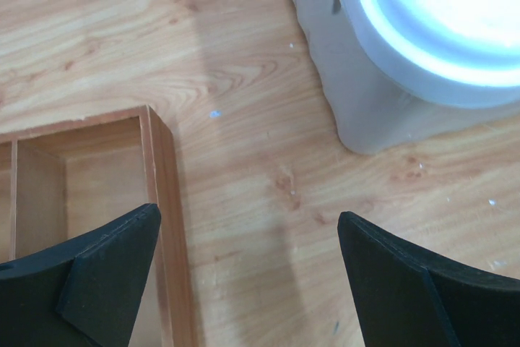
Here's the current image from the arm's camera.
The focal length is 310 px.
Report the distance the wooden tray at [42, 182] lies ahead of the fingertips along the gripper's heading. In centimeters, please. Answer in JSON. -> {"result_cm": 4.7}
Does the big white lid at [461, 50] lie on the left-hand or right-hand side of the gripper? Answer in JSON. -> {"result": "right"}
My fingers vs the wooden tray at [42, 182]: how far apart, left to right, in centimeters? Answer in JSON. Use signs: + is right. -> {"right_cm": -14.0}
